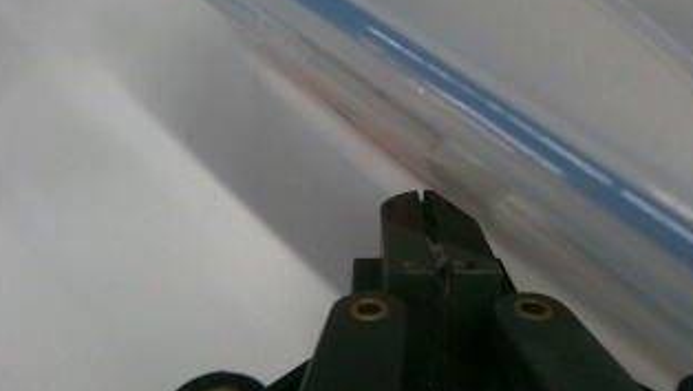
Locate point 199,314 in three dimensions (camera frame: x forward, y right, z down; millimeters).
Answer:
(130, -39, 32)

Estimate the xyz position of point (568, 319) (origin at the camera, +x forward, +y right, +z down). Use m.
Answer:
(0.067, 0.032, 0.018)

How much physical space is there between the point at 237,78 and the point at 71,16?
7.9 centimetres

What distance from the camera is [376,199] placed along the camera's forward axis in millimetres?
140

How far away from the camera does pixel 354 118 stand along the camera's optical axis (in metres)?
0.15

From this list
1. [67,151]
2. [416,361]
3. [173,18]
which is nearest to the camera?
[416,361]

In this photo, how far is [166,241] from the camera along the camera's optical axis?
0.464 ft

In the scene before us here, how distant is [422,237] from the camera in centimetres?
8.7

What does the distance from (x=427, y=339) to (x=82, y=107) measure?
15.0 cm

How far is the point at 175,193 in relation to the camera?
0.490 ft

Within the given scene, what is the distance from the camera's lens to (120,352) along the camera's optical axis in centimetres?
12.7

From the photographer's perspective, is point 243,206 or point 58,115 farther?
point 58,115

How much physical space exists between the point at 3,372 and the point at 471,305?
12.4 centimetres

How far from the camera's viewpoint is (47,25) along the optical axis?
19.4 cm

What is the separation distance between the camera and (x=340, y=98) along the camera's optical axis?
15.1 centimetres

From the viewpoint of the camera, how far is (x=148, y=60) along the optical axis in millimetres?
179

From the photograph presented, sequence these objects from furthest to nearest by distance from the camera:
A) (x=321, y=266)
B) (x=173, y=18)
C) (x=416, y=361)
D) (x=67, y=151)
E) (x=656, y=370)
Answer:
(x=173, y=18) > (x=67, y=151) > (x=321, y=266) > (x=656, y=370) > (x=416, y=361)

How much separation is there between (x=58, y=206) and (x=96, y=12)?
0.285ft

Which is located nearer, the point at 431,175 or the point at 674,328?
the point at 674,328

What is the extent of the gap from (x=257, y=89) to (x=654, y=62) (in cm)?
13.4

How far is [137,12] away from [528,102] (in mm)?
151

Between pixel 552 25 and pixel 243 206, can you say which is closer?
pixel 243 206

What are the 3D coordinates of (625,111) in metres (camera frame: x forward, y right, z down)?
(0.142, 0.086, -0.026)
